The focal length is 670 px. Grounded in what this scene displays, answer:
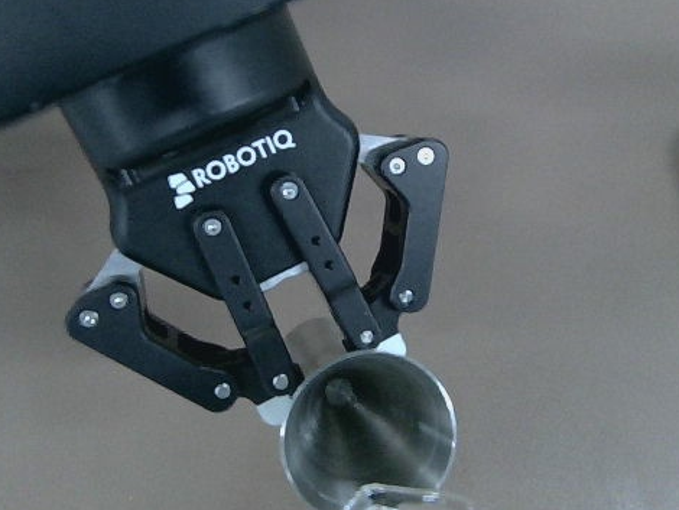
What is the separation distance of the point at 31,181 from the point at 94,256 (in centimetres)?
6.0

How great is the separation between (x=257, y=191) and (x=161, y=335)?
0.187ft

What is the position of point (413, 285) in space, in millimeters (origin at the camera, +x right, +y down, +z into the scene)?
(25, 10, 223)

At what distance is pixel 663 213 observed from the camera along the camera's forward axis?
422 mm

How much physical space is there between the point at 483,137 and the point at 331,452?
27.2 centimetres

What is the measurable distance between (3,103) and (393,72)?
1.145 feet

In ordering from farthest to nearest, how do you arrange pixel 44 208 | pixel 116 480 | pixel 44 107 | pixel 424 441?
1. pixel 44 208
2. pixel 116 480
3. pixel 424 441
4. pixel 44 107

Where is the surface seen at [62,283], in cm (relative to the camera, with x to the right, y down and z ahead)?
(-15.9, 1.7, 38.7)

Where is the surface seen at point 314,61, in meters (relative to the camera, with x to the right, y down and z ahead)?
(-0.016, -0.124, 0.427)

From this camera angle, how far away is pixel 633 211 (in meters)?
0.42

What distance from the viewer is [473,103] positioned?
0.43 m

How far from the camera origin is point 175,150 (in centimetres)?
18.9

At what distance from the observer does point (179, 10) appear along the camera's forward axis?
10.5cm

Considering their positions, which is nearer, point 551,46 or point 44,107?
point 44,107

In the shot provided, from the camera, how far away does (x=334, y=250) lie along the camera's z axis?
20.8 centimetres

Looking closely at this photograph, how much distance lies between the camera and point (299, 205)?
202 mm

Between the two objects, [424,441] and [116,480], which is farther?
[116,480]

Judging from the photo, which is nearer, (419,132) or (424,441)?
(424,441)

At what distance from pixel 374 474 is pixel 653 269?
28.9 cm

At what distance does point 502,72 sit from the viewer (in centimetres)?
43.4

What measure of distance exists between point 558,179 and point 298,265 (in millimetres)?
264

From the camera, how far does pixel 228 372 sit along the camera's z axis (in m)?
0.22

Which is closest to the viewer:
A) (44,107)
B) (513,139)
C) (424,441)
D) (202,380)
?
(44,107)
